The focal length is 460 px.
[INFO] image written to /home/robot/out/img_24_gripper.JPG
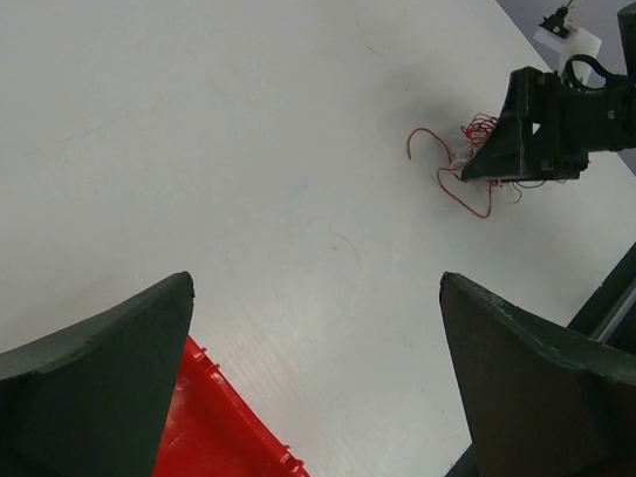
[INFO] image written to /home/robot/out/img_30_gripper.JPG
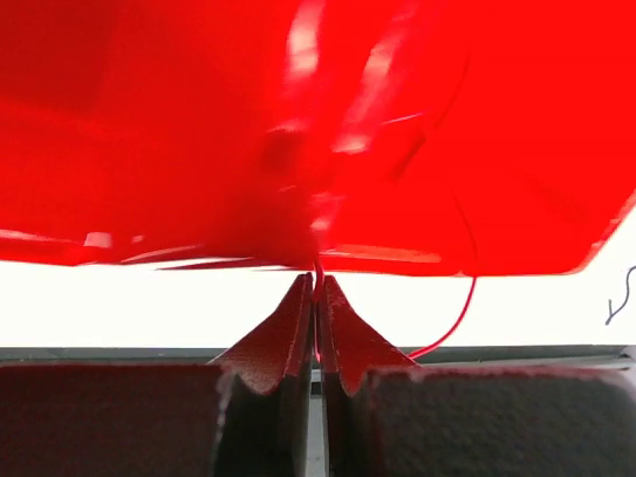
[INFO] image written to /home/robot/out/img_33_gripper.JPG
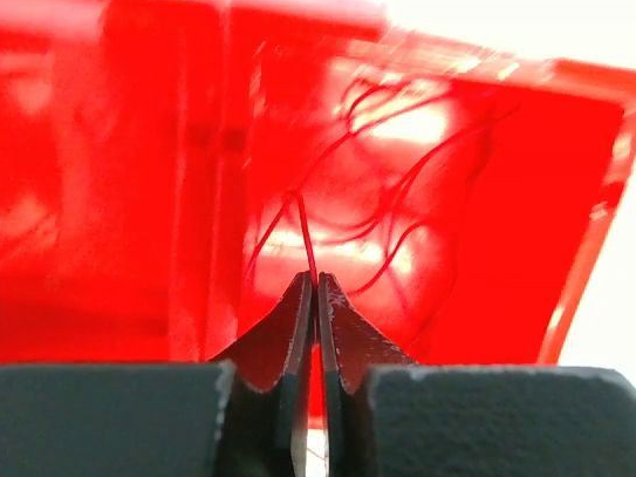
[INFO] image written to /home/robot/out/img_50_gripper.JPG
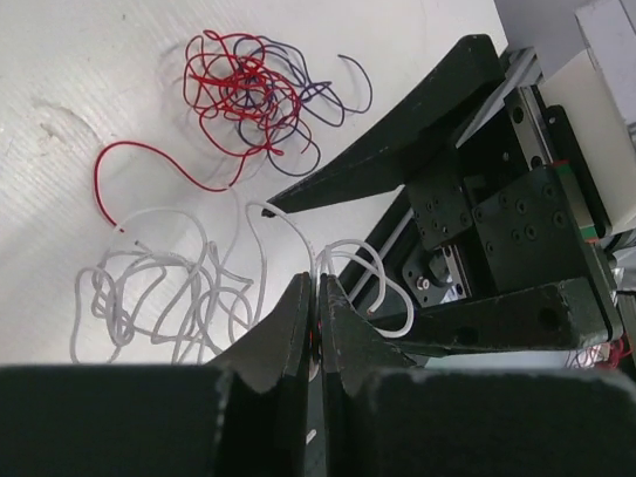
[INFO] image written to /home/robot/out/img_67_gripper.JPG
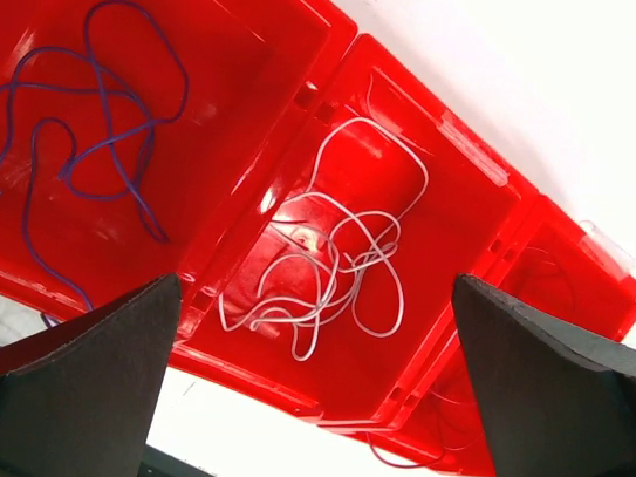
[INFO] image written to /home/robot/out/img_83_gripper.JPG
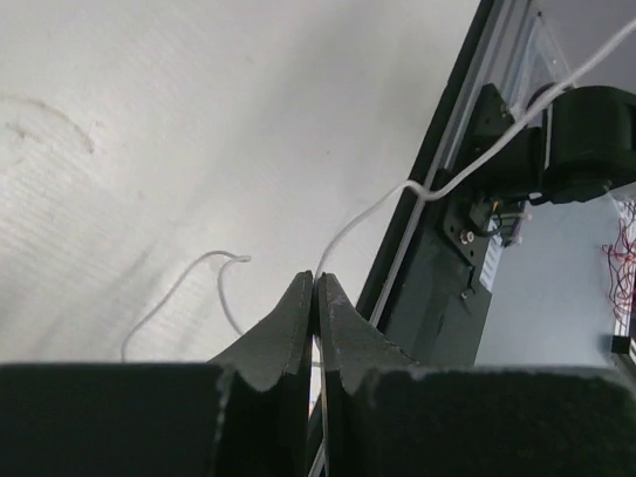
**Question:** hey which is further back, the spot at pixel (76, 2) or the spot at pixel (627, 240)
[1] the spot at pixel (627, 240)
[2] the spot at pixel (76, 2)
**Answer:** [1]

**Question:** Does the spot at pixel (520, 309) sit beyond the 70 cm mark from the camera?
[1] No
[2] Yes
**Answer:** [1]

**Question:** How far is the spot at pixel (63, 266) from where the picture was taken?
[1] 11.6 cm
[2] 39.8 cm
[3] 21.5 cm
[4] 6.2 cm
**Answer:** [3]

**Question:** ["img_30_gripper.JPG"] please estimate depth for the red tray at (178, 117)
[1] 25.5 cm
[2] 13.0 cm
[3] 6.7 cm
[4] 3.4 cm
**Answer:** [2]

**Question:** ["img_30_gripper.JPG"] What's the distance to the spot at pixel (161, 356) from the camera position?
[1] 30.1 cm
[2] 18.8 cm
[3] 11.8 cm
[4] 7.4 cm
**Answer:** [2]

